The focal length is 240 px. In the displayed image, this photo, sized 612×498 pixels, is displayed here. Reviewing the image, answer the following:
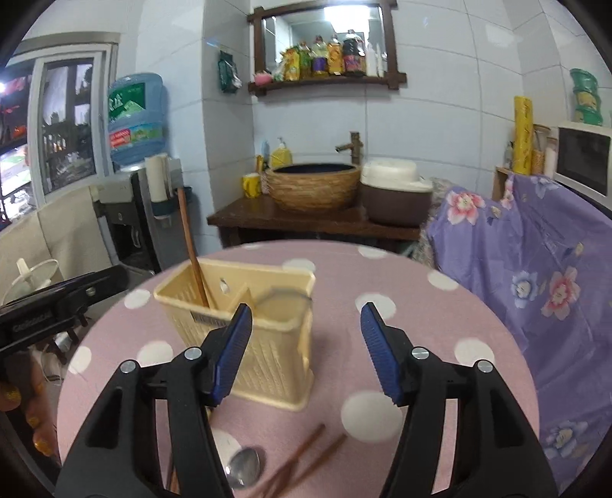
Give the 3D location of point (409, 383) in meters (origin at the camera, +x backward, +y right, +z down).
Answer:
(-0.064, 0.035, 0.046)

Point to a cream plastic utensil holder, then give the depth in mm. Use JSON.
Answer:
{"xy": [264, 330], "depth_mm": 158}

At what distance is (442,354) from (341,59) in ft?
3.63

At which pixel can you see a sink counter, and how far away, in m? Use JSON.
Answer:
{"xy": [306, 218], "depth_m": 0.790}

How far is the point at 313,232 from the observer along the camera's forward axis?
2.619ft

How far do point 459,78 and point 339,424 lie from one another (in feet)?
4.33

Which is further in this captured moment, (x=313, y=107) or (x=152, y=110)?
(x=313, y=107)

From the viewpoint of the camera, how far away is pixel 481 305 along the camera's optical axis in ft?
1.13

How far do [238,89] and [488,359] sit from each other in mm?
1313

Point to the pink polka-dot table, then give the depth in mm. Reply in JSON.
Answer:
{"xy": [440, 314], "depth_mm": 347}

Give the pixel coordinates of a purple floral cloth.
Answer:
(536, 268)

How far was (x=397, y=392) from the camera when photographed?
0.207 ft

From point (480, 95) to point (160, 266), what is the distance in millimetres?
1665

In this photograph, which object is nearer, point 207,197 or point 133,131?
point 133,131

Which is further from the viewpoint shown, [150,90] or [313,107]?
[313,107]

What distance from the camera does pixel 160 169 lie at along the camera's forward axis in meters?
0.69

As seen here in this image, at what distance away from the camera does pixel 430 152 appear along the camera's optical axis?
3.106 ft

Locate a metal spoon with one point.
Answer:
(245, 466)

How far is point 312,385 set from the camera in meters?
0.26

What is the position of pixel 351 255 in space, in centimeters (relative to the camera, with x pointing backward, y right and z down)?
(-54.9, 10.7, 1.9)

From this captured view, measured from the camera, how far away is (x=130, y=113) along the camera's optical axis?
59.8 centimetres

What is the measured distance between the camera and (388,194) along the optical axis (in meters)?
0.63
